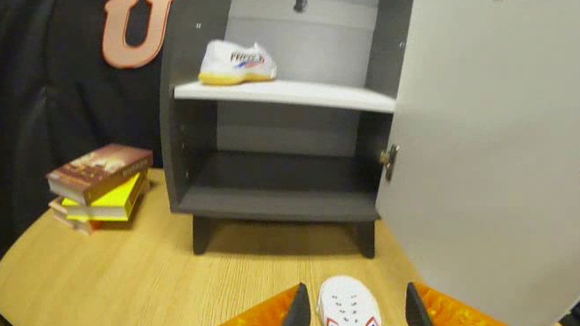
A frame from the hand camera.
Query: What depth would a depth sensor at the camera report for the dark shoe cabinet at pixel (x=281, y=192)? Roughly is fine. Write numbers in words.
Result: twenty inches
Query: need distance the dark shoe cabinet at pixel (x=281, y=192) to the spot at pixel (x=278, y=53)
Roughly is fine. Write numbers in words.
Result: fourteen inches
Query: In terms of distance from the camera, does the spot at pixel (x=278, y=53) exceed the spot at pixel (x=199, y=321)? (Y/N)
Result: Y
